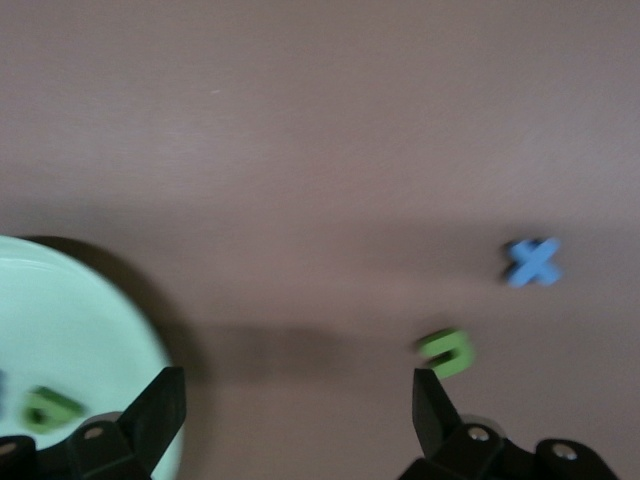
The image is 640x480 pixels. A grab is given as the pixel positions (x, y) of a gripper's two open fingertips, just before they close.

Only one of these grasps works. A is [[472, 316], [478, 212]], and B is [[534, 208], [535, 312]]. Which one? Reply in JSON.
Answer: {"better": "B", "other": "misses"}

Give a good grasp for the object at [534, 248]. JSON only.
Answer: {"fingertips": [[499, 221], [556, 302]]}

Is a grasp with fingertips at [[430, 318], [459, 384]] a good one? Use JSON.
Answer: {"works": true}

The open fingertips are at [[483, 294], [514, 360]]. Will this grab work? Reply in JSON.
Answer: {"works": false, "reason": "misses"}

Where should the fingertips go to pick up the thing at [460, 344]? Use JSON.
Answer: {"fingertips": [[415, 371], [481, 328]]}

